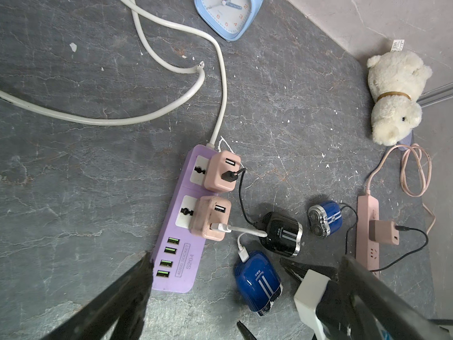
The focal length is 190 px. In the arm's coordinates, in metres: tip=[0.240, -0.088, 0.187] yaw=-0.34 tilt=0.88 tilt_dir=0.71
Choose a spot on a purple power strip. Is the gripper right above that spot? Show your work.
Purple power strip: at (180, 255)
Where the gripper would land: (180, 240)
Gap right in the image ≈ 0.001 m
Gap up in the image ≈ -0.015 m
Image right, in the arm's axes = (cos(yaw), sin(yaw)) = (cos(-0.34), sin(-0.34)) = (0.943, -0.333)
Image up, in the arm's axes = (-sin(yaw), cos(yaw)) = (0.333, 0.943)
Move = gap right * image right + gap up * image up = 0.001 * (0.943, -0.333) + (-0.015) * (0.333, 0.943) = (-0.004, -0.014) m
Goal = tip + move = (0.240, -0.088) + (-0.004, -0.014) = (0.236, -0.102) m
Length of the move = sqrt((-0.004)^2 + (-0.014)^2) = 0.015 m
Lined up (within 0.02 m)? 0.015 < 0.02, so yes
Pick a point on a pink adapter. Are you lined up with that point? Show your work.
Pink adapter: at (208, 217)
Where the gripper would land: (180, 240)
Gap right in the image ≈ 0.015 m
Gap up in the image ≈ 0.023 m
Image right, in the arm's axes = (cos(yaw), sin(yaw)) = (cos(-0.34), sin(-0.34)) = (0.943, -0.333)
Image up, in the arm's axes = (-sin(yaw), cos(yaw)) = (0.333, 0.943)
Move = gap right * image right + gap up * image up = 0.015 * (0.943, -0.333) + 0.023 * (0.333, 0.943) = (0.022, 0.017) m
Goal = tip + move = (0.240, -0.088) + (0.022, 0.017) = (0.262, -0.071) m
Length of the move = sqrt(0.022^2 + 0.017^2) = 0.028 m
Lined up (within 0.02 m)? 0.028 >= 0.02, so no
